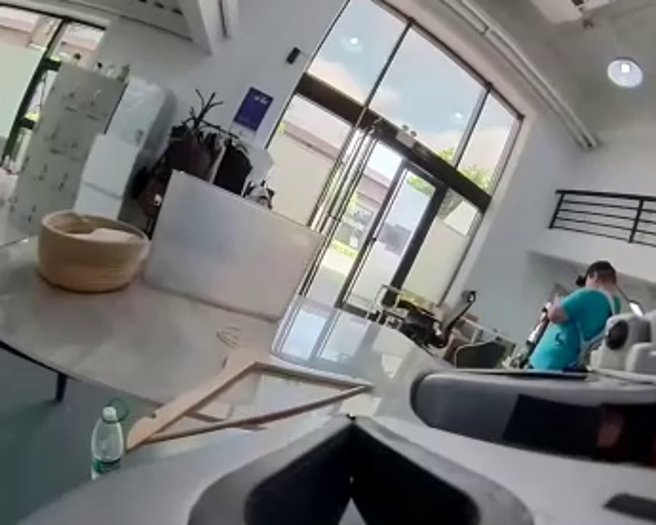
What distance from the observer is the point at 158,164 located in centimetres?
263.3

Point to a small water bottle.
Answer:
[107, 440]

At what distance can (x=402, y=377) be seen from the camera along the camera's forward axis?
2.220 ft

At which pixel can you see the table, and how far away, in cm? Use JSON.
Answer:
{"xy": [84, 333], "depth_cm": 32.0}

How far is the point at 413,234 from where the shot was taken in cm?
433.6

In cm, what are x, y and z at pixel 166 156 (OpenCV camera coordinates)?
(-150.8, -98.7, 244.2)

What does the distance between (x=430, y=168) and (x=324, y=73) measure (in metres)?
2.046

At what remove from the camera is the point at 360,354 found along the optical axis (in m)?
0.712

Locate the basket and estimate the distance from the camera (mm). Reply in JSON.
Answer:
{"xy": [92, 252], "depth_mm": 385}

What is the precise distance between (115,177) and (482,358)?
3590 mm

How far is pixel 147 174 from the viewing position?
2755 millimetres

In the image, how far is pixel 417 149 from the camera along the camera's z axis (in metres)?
3.985

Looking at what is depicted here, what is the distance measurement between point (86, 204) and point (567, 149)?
7589 millimetres

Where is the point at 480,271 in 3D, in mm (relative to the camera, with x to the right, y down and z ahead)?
(2512, 130, 4395)

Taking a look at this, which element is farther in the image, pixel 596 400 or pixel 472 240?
pixel 472 240

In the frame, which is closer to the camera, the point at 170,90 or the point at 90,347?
the point at 90,347

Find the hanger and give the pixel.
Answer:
(253, 402)

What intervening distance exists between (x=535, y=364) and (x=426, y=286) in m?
2.966

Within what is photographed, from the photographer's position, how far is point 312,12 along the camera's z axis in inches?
120.74

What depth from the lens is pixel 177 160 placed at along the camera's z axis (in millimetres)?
2376

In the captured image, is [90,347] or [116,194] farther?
[116,194]
